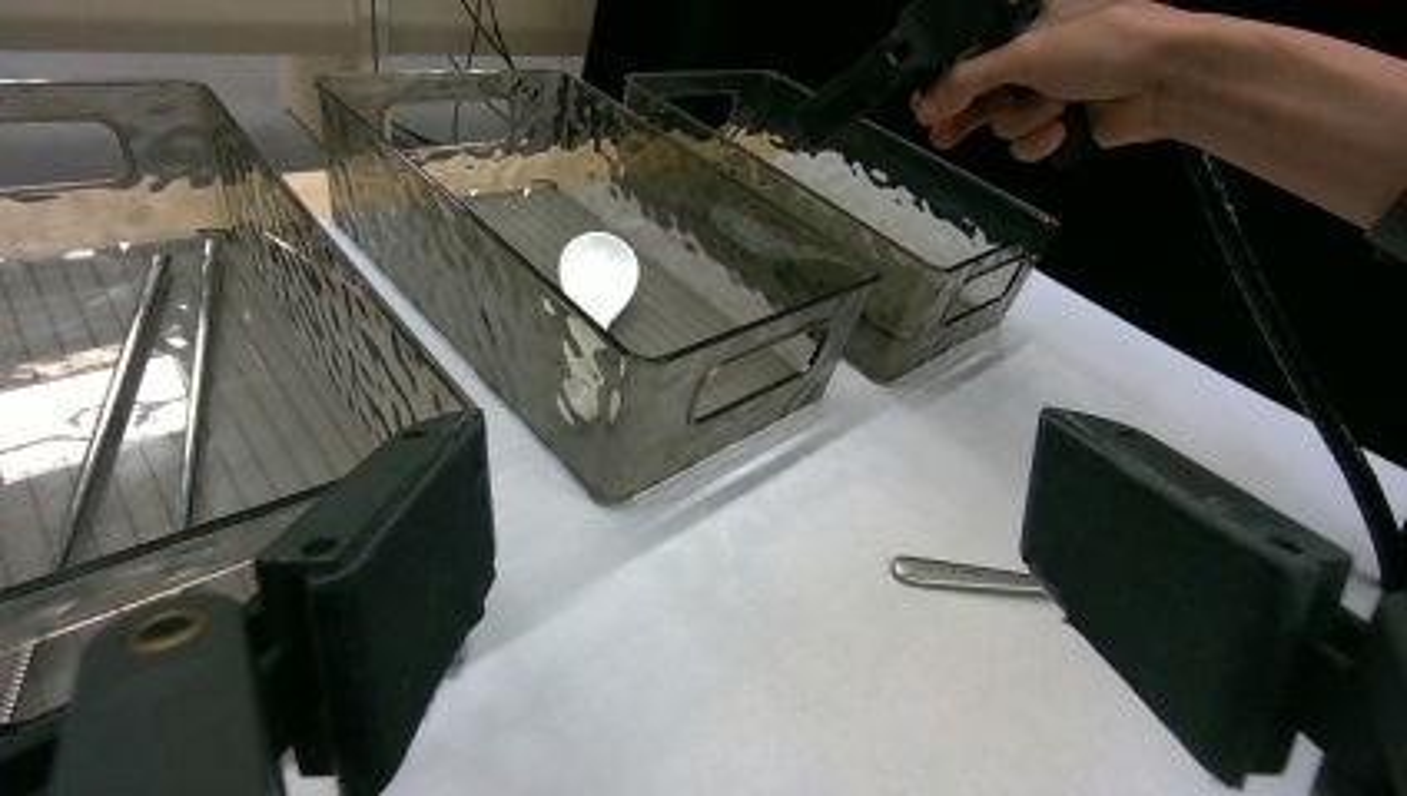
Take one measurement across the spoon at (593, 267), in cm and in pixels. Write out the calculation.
Actual size ≈ 4.7 cm
Edge pixels: (567, 244), (629, 299)
Size in pixels = sqrt((629 - 567)^2 + (299 - 244)^2) = 83 px
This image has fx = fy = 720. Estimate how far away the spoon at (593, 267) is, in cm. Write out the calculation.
Depth = focal length * actual size / size in pixels = 720 * 4.7 / 83 = 40.8 cm
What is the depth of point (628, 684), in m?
0.235
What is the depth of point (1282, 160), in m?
0.298
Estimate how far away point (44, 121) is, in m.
0.294
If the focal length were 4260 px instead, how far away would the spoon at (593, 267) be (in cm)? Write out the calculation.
Depth = focal length * actual size / size in pixels = 4260 * 4.7 / 83 = 241.2 cm
